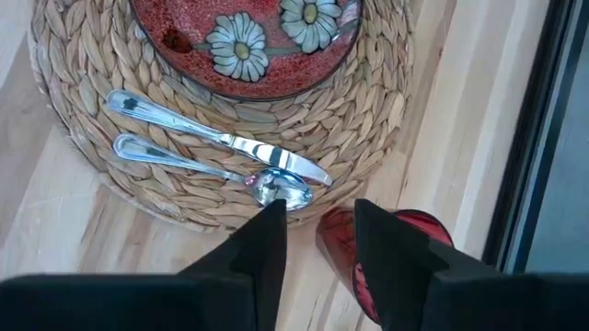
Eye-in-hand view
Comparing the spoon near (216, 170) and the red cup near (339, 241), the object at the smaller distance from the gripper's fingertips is the red cup.
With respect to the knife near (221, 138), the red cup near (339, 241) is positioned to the right in the frame.
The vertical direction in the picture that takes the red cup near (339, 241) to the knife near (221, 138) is up.
